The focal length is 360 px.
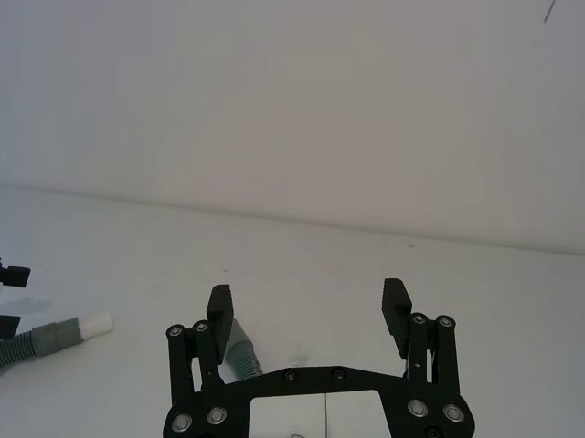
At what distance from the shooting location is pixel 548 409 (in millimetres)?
324

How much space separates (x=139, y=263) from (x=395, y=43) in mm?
450

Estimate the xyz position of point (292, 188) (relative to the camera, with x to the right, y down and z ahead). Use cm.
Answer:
(-0.2, -5.1, 60.2)

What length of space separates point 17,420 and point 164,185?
1.373 ft

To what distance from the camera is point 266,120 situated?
1.818 feet

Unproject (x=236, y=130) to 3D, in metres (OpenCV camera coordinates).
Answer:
(-0.092, -0.140, 0.571)

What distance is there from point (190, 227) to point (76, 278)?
0.574ft

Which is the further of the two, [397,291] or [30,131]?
[30,131]

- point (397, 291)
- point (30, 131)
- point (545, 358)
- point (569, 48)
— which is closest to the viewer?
point (397, 291)

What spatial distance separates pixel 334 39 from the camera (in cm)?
48.0

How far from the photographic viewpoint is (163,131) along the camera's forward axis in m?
0.60

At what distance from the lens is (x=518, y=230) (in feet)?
1.85

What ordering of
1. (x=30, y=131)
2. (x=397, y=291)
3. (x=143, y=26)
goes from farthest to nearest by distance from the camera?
(x=30, y=131) → (x=143, y=26) → (x=397, y=291)

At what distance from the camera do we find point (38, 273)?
46.3cm

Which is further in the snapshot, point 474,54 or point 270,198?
point 270,198

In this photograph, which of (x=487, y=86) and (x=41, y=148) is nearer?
(x=487, y=86)

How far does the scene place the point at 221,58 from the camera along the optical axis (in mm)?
520

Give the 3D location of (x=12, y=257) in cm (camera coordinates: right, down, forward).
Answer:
(-38.9, 5.4, 49.0)

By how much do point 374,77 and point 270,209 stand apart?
0.885ft

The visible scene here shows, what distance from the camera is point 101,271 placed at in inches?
18.39

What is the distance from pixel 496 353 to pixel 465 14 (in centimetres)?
40.2

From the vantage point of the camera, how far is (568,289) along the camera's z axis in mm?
472

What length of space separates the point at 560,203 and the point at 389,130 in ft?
0.92
